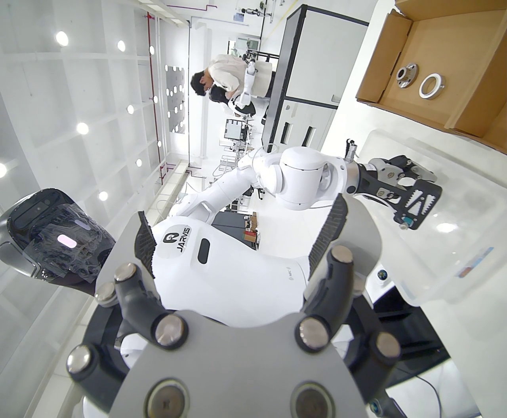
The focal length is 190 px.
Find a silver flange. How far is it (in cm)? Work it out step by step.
Position in the image: (405, 76)
Endpoints: (397, 80), (417, 70)
Size in pixels = √((417 - 397)² + (80 - 70)²) = 22 px
Real size ≈ 4.5 cm
Depth = focal length × real size / size in pixels = 190 × 4.5 / 22 = 38.9 cm
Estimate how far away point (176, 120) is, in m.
6.253
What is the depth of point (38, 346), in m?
2.949
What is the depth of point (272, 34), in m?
4.200
